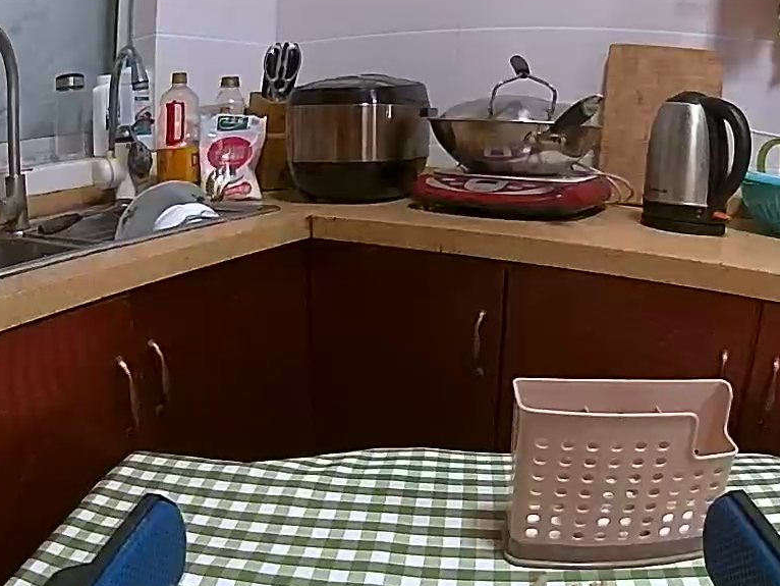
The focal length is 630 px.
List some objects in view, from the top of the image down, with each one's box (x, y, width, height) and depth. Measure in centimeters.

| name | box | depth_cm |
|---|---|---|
| wooden cutting board | [601, 44, 122, 155] | 124.7 |
| rice cooker | [286, 73, 144, 130] | 112.7 |
| silver electric kettle | [643, 91, 110, 143] | 93.9 |
| red induction cooker | [413, 170, 200, 50] | 101.0 |
| beige plastic basket | [507, 378, 231, 190] | 46.4 |

